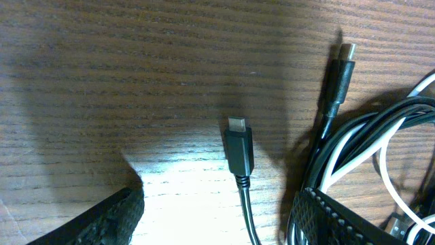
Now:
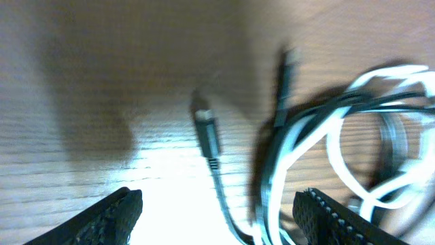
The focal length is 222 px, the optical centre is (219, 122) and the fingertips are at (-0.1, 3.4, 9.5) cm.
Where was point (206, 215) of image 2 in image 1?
[228, 234]
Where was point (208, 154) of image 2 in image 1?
[238, 170]
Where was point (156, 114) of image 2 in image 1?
[177, 120]
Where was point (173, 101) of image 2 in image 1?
[199, 105]
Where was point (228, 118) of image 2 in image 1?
[262, 126]
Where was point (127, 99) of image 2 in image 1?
[142, 100]
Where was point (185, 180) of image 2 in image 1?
[208, 196]
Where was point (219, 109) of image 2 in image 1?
[252, 115]
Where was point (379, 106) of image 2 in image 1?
out of view
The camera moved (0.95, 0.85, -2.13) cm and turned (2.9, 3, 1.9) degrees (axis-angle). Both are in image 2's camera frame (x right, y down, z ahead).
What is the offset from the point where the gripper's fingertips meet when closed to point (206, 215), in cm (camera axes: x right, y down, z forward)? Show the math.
In image 1: (228, 234)
Lens distortion: small
Corrected for the turn = (228, 234) rotated by (-2.9, -3, -1.9) degrees = (220, 248)
Parallax in y = 248 − 215 = 33 px
Pixels from centre = 248 − 122 = 126 px
Depth = (focal length × move down − pixels from centre × move ahead) ÷ parallax = (222 × 0.85 − 126 × (-2.13)) ÷ 33 = (188.7 − (-268.38)) ÷ 33 = 457.08 ÷ 33 = 13.9 cm
Right of the camera = (x − centre x) × depth ÷ focal length = (206 − 219) × 13.9 ÷ 222 = -0.8 cm
Down from the camera = (y − centre y) × depth ÷ focal length = (215 − 122) × 13.9 ÷ 222 = 5.8 cm
From the fingertips = (right, down, depth) − fingertips = (-0.8, 5.8, 13.9) − (-0.1, 3.4, 9.5) = (-0.7, 2.4, 4.4) cm
Between the fingers? no
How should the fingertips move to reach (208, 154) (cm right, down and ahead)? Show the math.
In image 1: (238, 170)
Lens distortion: small
Corrected for the turn = (238, 170) rotated by (-2.9, -3, -1.9) degrees = (228, 181)
Parallax in y = 181 − 154 = 27 px
Pixels from centre = 181 − 122 = 59 px
Depth = (focal length × move down − pixels from centre × move ahead) ÷ parallax = (222 × 0.85 − 59 × (-2.13)) ÷ 27 = (188.7 − (-125.67)) ÷ 27 = 314.37 ÷ 27 = 11.6 cm
Right of the camera = (x − centre x) × depth ÷ focal length = (208 − 219) × 11.6 ÷ 222 = -0.6 cm
Down from the camera = (y − centre y) × depth ÷ focal length = (154 − 122) × 11.6 ÷ 222 = 1.7 cm
From the fingertips = (right, down, depth) − fingertips = (-0.6, 1.7, 11.6) − (-0.1, 3.4, 9.5) = (-0.5, -1.7, 2.1) cm
Between the fingers? no
